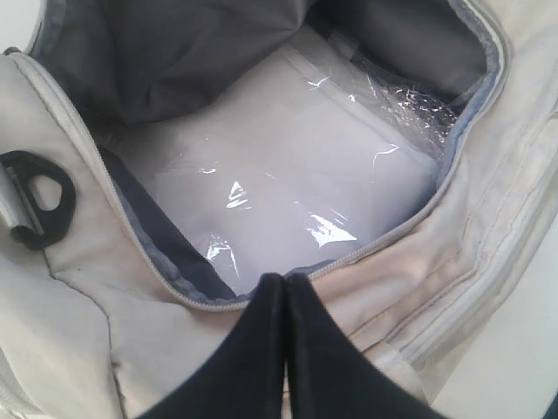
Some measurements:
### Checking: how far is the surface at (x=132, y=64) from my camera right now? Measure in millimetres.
335 mm.

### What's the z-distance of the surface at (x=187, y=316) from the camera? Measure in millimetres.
186 mm.

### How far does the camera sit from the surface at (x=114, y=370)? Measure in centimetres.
15 cm.

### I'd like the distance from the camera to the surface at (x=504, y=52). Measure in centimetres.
32 cm.

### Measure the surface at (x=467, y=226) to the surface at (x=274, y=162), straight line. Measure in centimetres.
15 cm.

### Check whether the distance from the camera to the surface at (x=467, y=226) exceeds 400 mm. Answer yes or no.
No.

